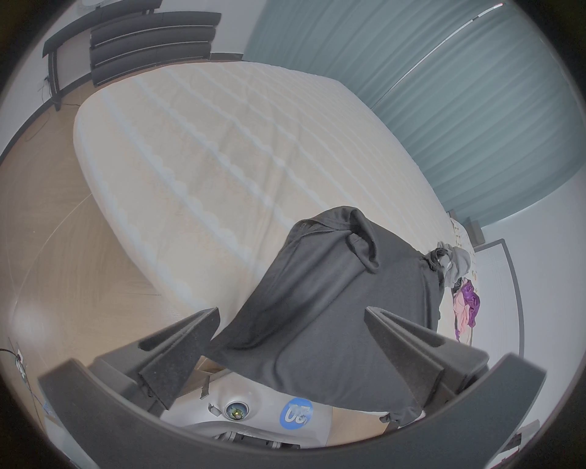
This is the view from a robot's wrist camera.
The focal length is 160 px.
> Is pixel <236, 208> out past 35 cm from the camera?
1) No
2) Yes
1
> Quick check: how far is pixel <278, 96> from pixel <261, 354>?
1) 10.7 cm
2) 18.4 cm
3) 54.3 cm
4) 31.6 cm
3
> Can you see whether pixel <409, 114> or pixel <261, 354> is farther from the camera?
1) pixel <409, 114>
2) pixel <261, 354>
1
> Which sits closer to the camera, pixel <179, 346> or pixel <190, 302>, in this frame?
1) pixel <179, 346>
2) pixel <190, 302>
1
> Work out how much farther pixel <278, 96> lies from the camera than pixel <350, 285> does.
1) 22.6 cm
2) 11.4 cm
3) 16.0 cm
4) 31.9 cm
2
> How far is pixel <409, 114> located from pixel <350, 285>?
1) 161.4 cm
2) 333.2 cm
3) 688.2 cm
1
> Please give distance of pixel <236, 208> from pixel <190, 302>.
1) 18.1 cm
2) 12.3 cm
2
